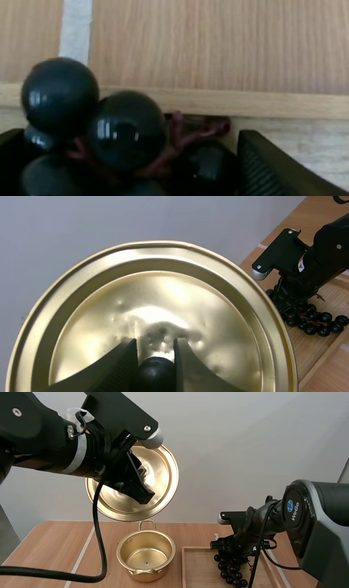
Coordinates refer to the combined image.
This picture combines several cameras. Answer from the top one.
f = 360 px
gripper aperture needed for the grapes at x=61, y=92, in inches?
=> around 0.7 in
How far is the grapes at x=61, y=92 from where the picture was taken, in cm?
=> around 8.8 cm
